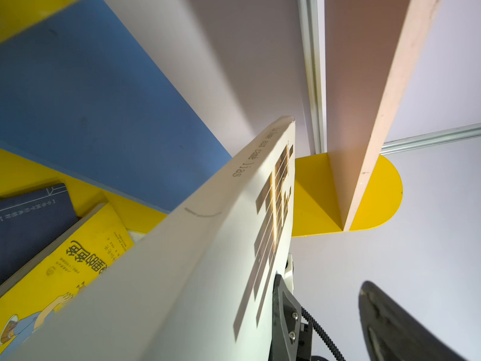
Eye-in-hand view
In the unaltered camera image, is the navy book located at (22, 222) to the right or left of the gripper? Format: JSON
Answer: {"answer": "left"}
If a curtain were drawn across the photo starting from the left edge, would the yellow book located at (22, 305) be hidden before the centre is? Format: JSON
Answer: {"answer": "yes"}
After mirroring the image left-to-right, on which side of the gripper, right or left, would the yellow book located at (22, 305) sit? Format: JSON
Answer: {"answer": "right"}
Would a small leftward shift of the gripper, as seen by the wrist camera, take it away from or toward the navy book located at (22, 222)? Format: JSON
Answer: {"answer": "toward"}
